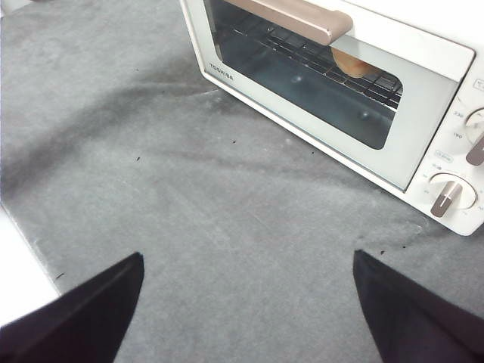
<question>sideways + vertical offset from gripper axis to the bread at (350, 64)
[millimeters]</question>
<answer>88 millimeters to the right and 59 millimeters up</answer>
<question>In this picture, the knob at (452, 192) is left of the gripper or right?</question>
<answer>right</answer>
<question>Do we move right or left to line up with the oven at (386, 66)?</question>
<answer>right</answer>
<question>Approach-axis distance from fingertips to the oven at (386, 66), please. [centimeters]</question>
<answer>approximately 15 centimeters</answer>
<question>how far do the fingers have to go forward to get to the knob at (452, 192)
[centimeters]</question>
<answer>approximately 14 centimeters</answer>
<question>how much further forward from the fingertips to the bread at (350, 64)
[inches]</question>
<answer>approximately 8 inches</answer>
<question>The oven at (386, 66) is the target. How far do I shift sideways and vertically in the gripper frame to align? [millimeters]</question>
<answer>98 millimeters to the right and 60 millimeters up</answer>
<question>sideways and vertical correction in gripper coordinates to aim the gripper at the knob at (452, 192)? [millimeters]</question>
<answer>157 millimeters to the right and 32 millimeters down</answer>
